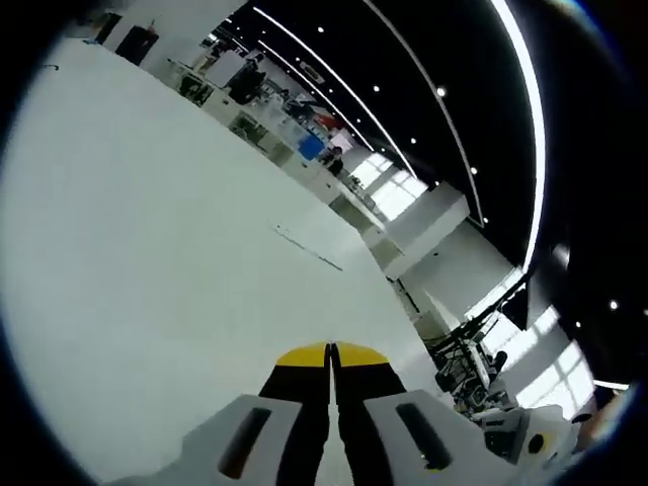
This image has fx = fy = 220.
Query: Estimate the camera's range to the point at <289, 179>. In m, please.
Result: 1.028 meters
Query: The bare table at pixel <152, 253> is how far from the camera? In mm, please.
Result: 214 millimeters
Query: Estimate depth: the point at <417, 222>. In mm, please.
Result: 4101 millimeters
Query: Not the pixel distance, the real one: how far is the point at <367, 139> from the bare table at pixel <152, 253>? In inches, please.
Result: 225.0 inches
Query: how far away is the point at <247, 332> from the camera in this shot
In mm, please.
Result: 266 millimeters
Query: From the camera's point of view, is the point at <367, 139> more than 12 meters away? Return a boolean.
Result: false
